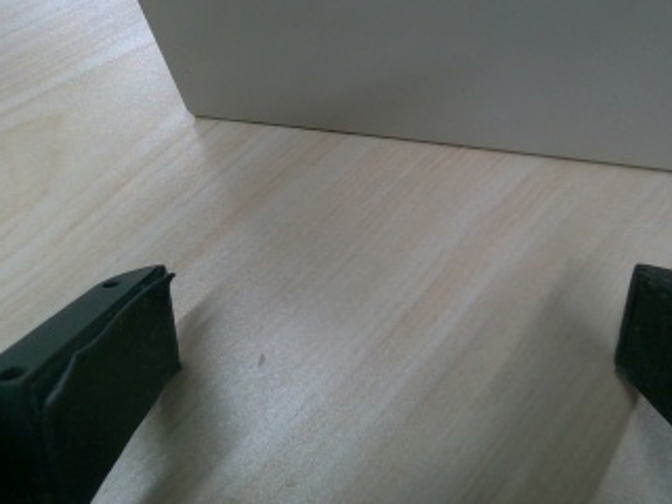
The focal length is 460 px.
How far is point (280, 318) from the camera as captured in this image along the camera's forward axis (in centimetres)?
10.3

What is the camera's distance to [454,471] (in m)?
0.088

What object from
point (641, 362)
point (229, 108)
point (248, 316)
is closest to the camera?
point (641, 362)

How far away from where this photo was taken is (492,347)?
0.324 ft

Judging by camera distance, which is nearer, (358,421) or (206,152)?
(358,421)

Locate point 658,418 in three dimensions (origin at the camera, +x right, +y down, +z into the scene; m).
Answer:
(0.066, 0.034, 0.091)

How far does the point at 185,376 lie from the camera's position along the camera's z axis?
0.098m

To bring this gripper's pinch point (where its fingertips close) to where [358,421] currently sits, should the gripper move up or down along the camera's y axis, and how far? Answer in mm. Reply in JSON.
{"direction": "down", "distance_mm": 27}

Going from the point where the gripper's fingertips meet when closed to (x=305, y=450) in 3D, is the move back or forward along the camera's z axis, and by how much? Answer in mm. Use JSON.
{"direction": "back", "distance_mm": 23}

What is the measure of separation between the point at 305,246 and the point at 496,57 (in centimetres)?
6.0

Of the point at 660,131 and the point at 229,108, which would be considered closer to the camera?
the point at 660,131

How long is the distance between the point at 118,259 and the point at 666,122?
0.133 meters

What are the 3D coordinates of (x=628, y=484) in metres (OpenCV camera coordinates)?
(0.057, 0.045, 0.086)

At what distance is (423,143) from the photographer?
124mm

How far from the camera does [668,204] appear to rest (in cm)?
11.4

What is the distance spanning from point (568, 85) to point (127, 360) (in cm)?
10.4

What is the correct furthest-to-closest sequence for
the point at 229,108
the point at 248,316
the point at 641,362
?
the point at 229,108 > the point at 248,316 > the point at 641,362

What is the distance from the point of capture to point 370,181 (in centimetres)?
11.9

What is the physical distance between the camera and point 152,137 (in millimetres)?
128

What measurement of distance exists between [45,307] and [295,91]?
78 mm

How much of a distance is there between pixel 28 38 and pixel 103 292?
12.0cm

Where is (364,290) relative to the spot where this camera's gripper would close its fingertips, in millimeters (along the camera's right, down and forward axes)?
(-7, 1, -8)

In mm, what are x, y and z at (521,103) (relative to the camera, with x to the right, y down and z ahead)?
(44, -35, 106)

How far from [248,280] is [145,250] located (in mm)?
27

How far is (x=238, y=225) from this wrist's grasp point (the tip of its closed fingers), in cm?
4.0

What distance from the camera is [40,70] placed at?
14.1 centimetres
